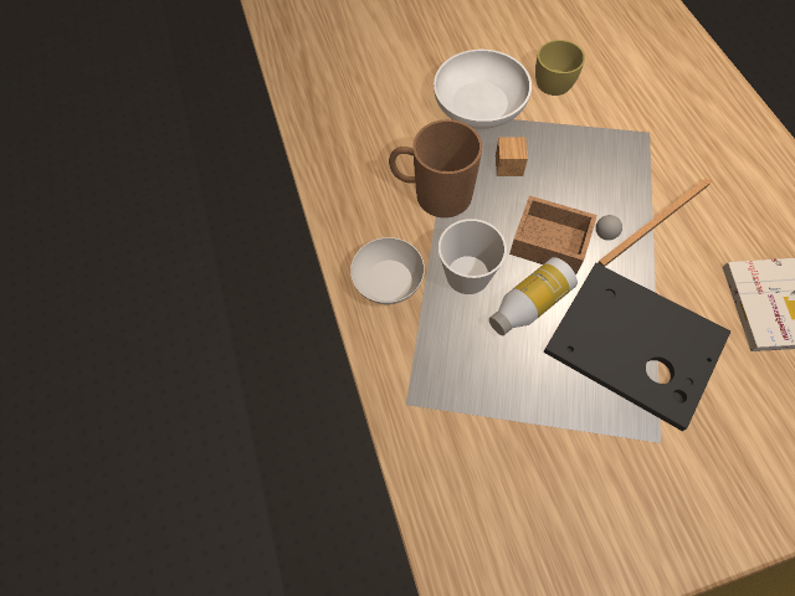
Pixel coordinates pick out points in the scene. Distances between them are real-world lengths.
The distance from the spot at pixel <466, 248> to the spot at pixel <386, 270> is 11.6 cm.
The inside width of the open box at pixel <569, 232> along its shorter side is 6.4 cm.
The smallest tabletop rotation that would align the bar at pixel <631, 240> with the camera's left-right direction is 38°.
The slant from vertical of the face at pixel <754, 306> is 90°.
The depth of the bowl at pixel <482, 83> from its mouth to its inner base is 3.9 cm.
